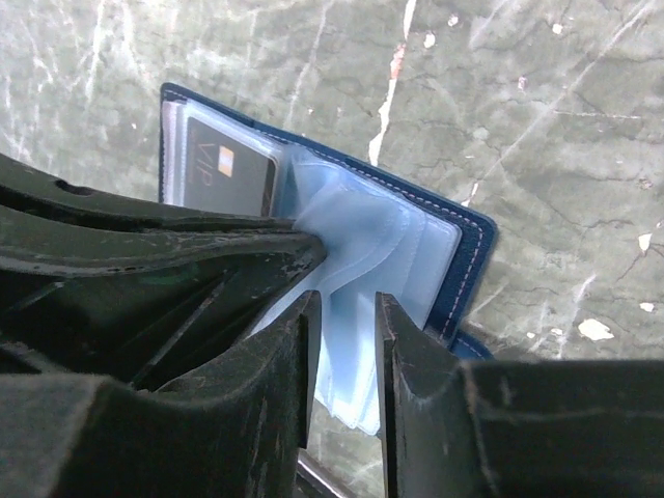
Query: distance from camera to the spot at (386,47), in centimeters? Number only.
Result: 14.0
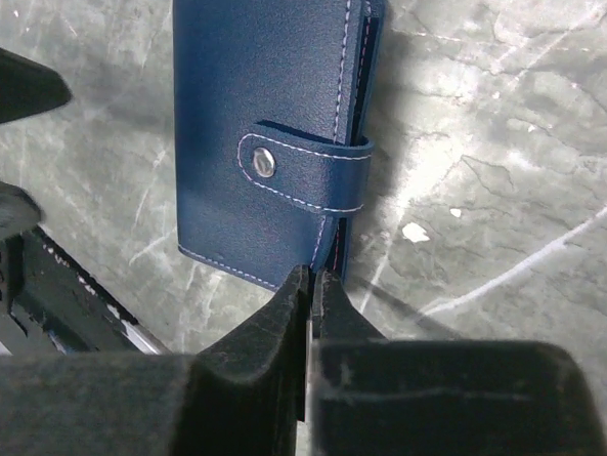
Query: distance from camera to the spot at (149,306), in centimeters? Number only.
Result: 23.9
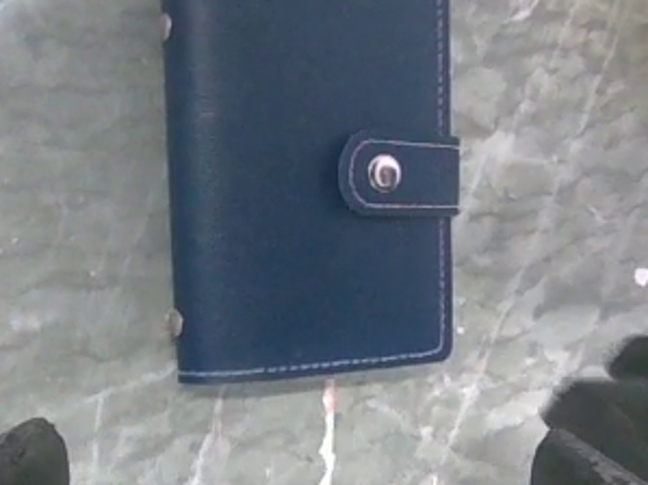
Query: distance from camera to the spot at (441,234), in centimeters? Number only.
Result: 25.9
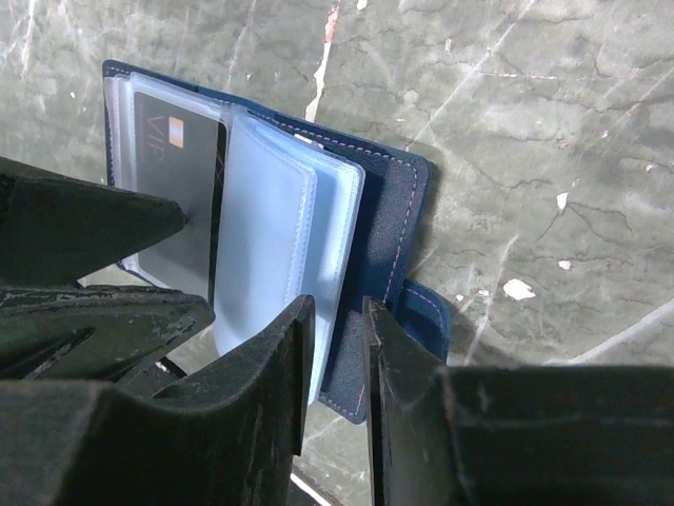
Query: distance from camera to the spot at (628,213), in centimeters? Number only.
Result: 11.0
